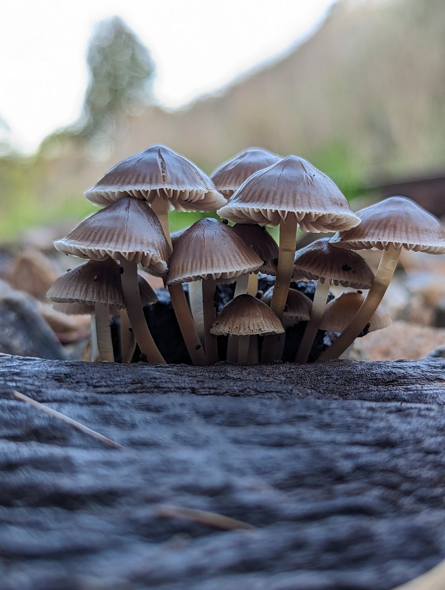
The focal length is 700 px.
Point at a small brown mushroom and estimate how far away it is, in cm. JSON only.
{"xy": [288, 210], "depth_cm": 14.1}
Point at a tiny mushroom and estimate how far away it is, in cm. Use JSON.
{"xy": [163, 194], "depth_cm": 15.8}
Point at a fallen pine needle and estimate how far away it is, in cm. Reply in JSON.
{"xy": [67, 419], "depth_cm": 12.1}
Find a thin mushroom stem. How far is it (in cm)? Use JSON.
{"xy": [180, 297], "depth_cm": 15.6}
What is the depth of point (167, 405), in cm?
12.6
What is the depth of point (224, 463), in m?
0.114
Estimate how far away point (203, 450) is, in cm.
11.6
